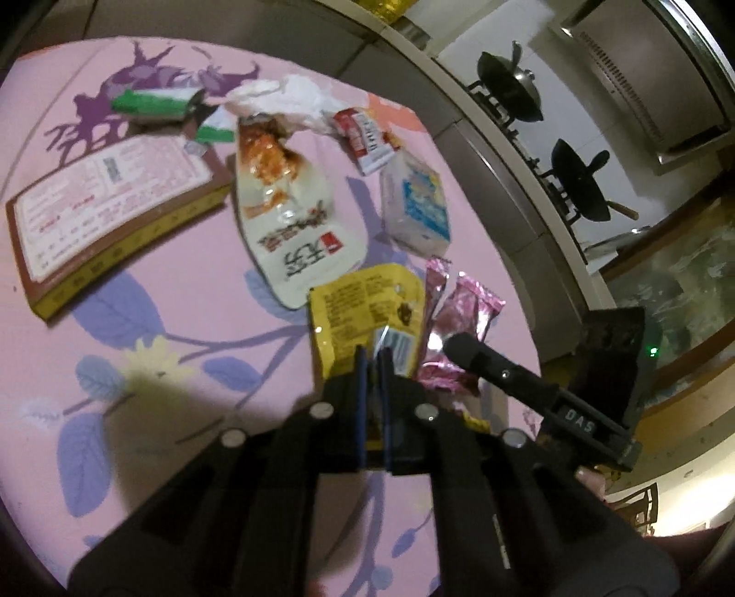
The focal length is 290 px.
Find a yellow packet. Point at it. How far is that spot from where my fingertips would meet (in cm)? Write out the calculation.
Where the fingertips would meet: at (371, 364), depth ≈ 13.1 cm
Yellow packet: at (373, 307), depth ≈ 13.3 cm
Forward = object depth − fingertip depth = 13.3 − 13.1 = 0.2 cm
Right of the fingertips ≈ 0.1 cm
Down from the fingertips ≈ -2.7 cm
Total distance = √(forward² + right² + down²) = √(0.2² + 0.1² + (-2.7)²) = 2.7 cm
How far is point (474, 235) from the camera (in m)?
0.387
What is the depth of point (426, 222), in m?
0.229
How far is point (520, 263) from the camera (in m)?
0.704
